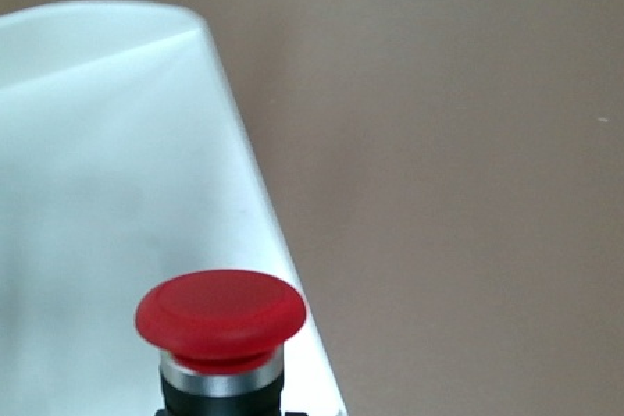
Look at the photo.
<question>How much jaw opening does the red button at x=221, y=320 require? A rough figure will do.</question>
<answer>4 cm.</answer>
